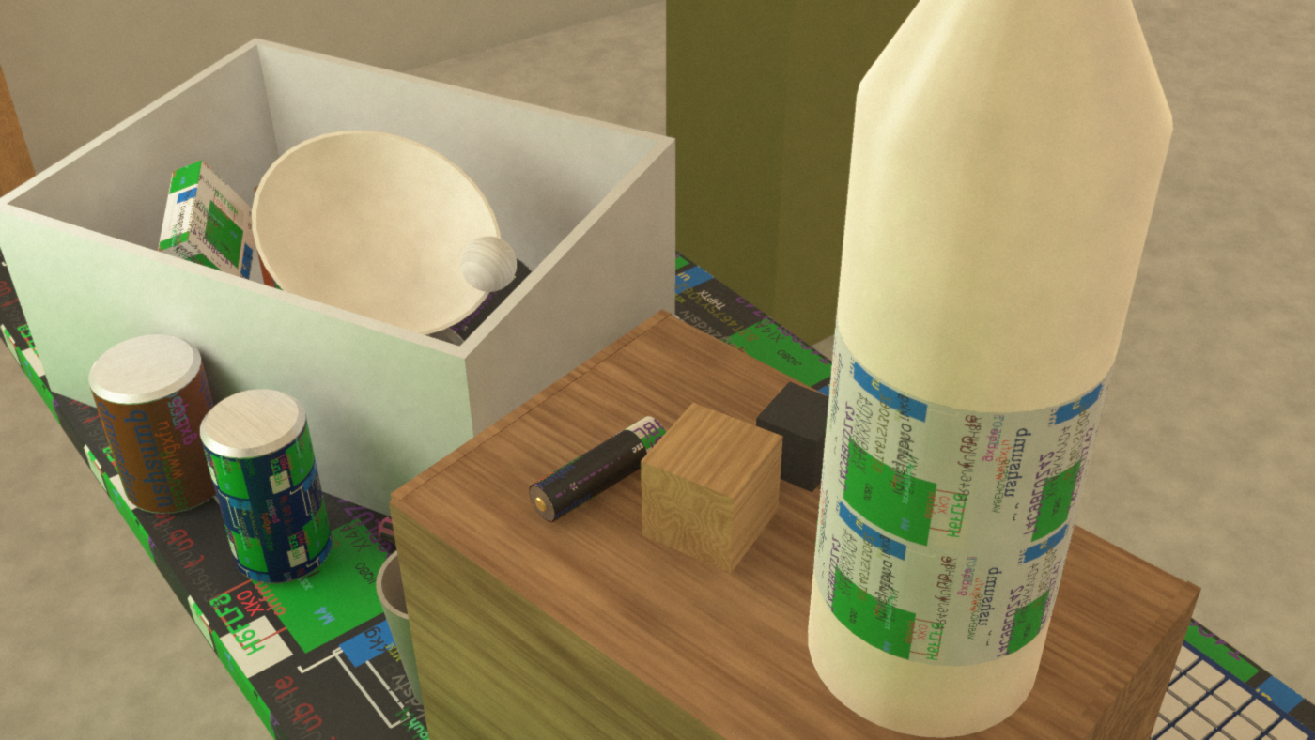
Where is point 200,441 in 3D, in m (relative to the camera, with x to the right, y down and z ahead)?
(-0.317, 0.050, 0.991)

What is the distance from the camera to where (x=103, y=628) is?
212.5 centimetres

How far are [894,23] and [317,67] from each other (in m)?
1.352

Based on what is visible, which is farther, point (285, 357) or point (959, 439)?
point (285, 357)

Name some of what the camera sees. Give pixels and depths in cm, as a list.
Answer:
- can (267, 485): 90.2 cm
- battery (595, 470): 60.6 cm

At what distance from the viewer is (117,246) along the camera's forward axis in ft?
3.201

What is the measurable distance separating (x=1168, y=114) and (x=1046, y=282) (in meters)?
0.058

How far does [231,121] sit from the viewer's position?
121.3cm

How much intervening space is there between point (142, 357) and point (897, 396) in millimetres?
692

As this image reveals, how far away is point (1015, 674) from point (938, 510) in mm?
96

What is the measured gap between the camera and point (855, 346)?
0.439m

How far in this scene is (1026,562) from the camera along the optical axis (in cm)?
46.6

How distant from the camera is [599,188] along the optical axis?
113.6 centimetres

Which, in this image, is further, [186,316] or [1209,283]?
[1209,283]

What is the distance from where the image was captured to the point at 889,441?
44.3 centimetres

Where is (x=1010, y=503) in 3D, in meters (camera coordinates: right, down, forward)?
(0.110, 0.042, 0.445)

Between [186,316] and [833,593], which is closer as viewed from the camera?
[833,593]

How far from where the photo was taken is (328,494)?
3.377ft
